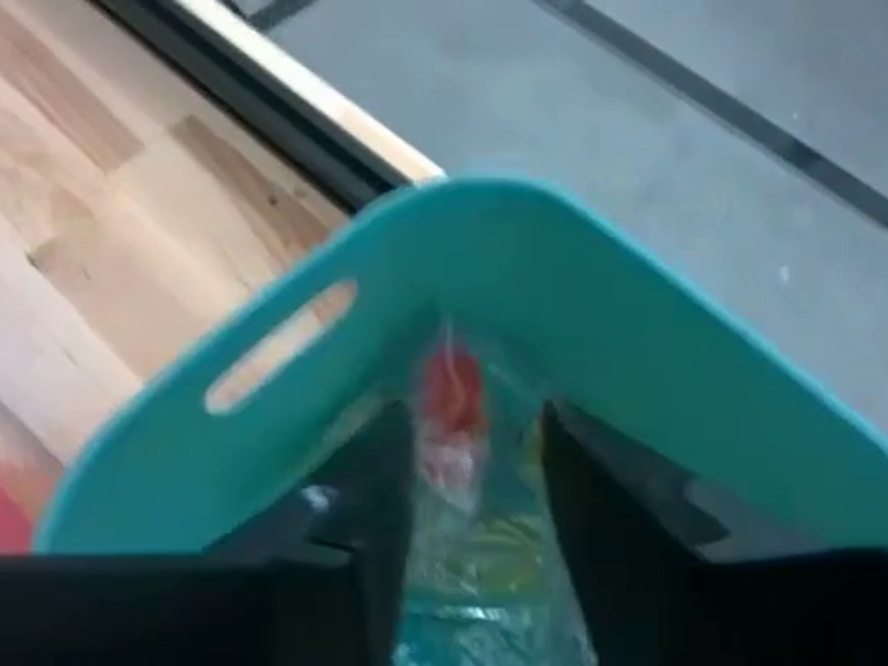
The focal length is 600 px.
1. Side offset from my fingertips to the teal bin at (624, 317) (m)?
right: 0.039 m
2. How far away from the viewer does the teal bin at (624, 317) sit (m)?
approximately 0.157 m
